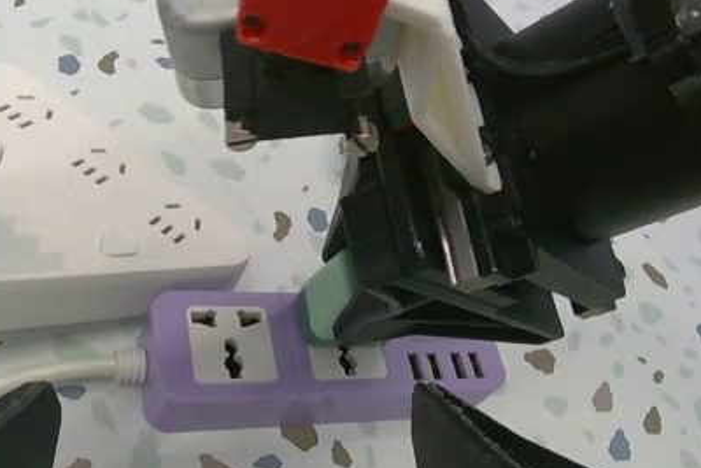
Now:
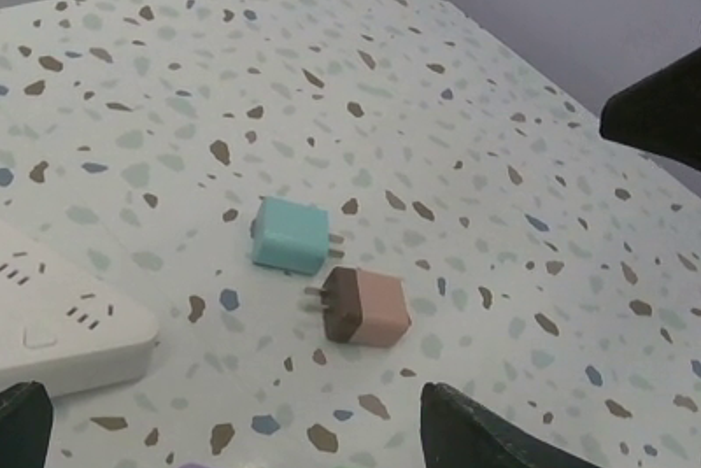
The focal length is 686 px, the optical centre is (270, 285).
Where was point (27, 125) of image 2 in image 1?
[95, 10]
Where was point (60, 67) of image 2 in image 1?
out of view
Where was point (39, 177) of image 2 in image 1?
[109, 69]
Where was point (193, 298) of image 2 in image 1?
[278, 215]
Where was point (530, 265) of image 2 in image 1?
hidden
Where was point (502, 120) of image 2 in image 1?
hidden
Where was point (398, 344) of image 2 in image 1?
hidden
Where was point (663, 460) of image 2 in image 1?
out of view
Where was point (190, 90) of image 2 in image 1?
out of view
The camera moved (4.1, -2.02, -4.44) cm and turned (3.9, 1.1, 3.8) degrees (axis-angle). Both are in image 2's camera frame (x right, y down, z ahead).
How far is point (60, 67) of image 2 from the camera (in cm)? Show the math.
Same point in image 1: out of view, so can't triangulate
Depth ≈ 48.9 cm
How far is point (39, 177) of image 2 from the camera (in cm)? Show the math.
Same point in image 1: (109, 69)
Lens distortion: small
Without the rotation = (109, 69) rotated by (-3.9, -1.1, -3.8) degrees = (86, 130)
Disparity in x = 86 − 39 = 47 px
Pixels from centre = 86 − 270 = -184 px
Depth = (focal length × move right − pixels from centre × move ahead) / disparity = (686 × 4.1 − (-184) × (-4.44)) / 47 = (2812.6 − 816.96) / 47 = 1995.64 / 47 = 42.5 cm
